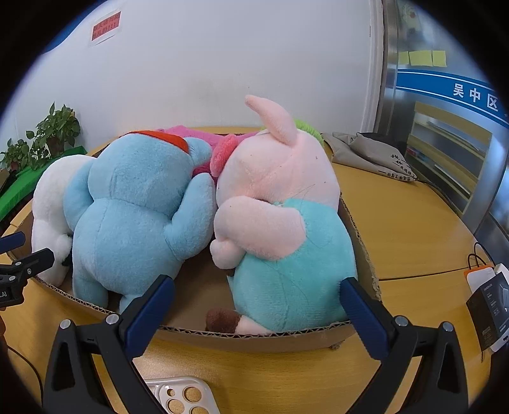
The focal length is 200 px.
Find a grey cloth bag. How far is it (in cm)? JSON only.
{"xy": [358, 151], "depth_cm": 52.4}
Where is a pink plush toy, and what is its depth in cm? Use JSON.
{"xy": [283, 238], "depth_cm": 10.5}
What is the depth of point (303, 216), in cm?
11.2
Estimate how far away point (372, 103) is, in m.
0.711
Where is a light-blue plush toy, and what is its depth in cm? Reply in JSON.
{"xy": [136, 213], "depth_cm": 14.3}
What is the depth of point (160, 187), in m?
0.153
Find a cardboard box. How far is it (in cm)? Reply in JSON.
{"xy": [202, 285], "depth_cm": 19.0}
